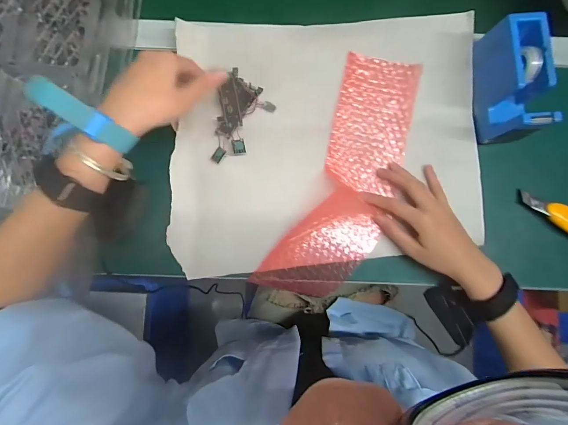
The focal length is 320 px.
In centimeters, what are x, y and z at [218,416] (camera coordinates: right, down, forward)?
(-5.0, 15.8, 24.5)

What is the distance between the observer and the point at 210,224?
1.324ft

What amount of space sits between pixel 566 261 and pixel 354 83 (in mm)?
369

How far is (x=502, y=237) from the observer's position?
1.513 ft

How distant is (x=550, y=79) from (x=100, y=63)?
51.7 centimetres

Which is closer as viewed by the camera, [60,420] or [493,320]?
[60,420]

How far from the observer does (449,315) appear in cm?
38.2

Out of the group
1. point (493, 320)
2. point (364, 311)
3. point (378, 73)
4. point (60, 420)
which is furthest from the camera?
point (364, 311)

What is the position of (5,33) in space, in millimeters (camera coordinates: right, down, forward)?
(-339, -218, 387)

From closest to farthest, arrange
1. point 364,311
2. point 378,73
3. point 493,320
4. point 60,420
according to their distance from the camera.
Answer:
point 60,420 → point 493,320 → point 378,73 → point 364,311

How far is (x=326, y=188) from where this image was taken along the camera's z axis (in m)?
0.401

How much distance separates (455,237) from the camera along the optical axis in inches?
14.58

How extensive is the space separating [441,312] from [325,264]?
0.151 metres

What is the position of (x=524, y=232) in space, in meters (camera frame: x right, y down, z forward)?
(0.326, 0.028, 0.431)

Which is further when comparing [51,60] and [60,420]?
[51,60]

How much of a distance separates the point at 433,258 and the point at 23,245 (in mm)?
424

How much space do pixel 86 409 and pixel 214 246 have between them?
0.682 ft

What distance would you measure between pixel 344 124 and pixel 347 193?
9.4cm

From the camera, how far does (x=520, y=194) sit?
0.413m

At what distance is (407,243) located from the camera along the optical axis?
0.387 m

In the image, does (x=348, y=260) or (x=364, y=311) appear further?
(x=364, y=311)

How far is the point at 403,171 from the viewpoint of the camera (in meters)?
0.408

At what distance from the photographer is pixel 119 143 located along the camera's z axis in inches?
11.13
